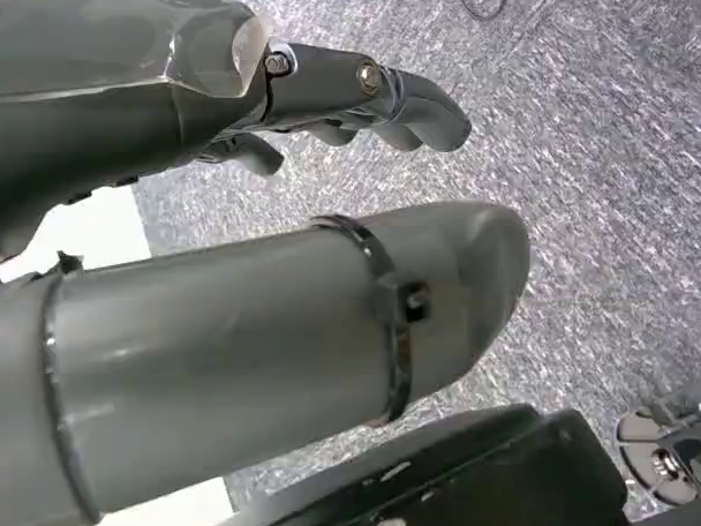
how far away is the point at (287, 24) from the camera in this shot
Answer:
Around 815 millimeters
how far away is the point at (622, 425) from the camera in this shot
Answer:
Around 466 millimeters
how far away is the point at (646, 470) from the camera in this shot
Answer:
Around 433 millimeters
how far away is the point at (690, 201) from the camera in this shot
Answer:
Around 438 millimeters
